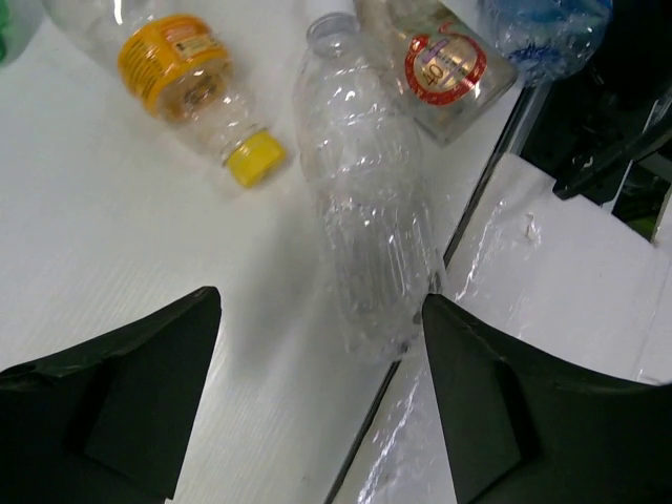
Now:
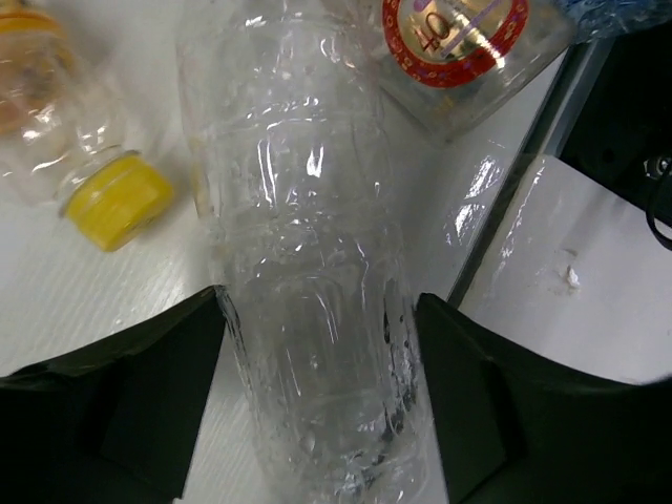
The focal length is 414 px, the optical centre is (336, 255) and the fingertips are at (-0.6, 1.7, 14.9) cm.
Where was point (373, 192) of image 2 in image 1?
[405, 156]
